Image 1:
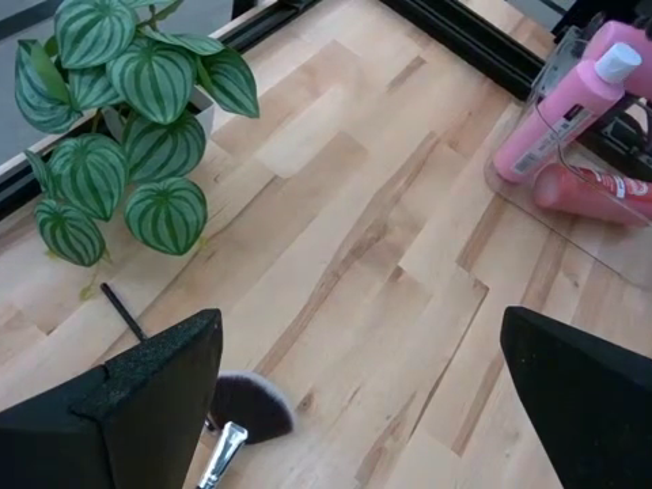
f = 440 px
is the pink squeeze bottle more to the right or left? Right.
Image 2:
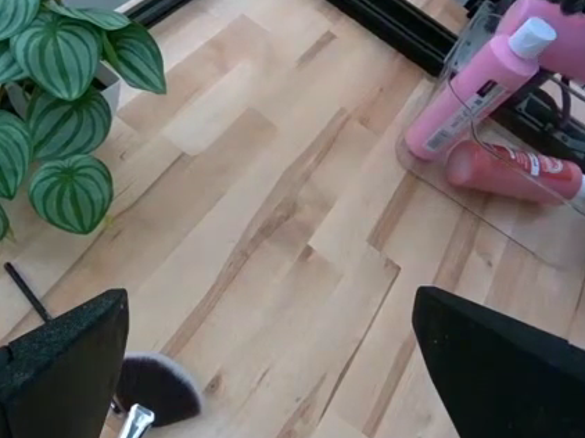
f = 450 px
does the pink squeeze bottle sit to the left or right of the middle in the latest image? Right.
